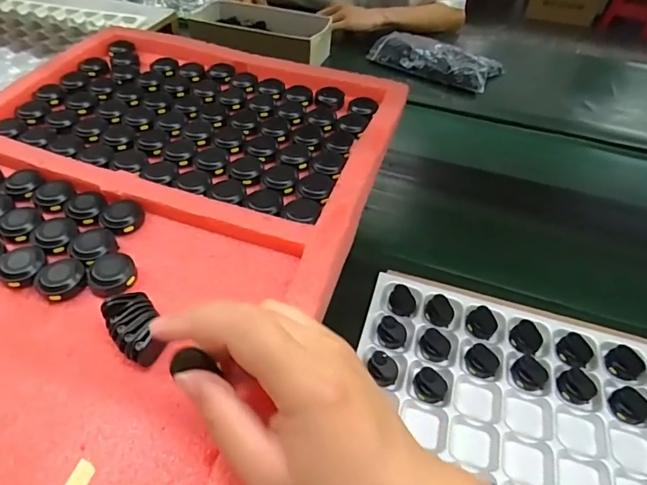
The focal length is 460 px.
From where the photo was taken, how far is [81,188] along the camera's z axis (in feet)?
1.149

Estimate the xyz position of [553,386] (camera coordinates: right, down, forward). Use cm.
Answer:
(22.1, 13.7, 46.9)

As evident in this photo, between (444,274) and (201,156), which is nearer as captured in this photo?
(201,156)

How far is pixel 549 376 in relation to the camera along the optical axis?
47.4 cm

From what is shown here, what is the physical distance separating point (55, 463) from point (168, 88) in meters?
0.350

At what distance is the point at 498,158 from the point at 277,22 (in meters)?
0.549

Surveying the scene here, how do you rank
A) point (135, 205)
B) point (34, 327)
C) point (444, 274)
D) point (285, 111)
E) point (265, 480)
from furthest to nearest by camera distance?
point (444, 274) > point (285, 111) > point (135, 205) > point (34, 327) > point (265, 480)

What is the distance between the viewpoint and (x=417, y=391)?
0.460m

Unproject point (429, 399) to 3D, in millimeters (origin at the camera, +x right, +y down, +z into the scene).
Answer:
(99, 148, 455)

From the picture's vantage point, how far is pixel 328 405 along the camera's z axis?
7.21 inches

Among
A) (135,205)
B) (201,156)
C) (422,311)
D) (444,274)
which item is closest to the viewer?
(135,205)

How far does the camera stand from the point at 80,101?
430 millimetres

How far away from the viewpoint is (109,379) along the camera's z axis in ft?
0.864

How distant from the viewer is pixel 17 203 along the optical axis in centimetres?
34.0

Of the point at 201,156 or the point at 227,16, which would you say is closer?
the point at 201,156

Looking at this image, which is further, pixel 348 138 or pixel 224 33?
pixel 224 33

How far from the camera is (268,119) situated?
1.408 feet

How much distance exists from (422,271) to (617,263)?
368 millimetres

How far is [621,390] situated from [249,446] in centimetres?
41.0

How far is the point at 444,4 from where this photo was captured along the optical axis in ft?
3.569

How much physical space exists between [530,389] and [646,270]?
0.414 meters

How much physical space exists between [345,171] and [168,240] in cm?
14.7

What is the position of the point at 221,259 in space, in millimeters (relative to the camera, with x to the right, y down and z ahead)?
(-73, 12, 327)
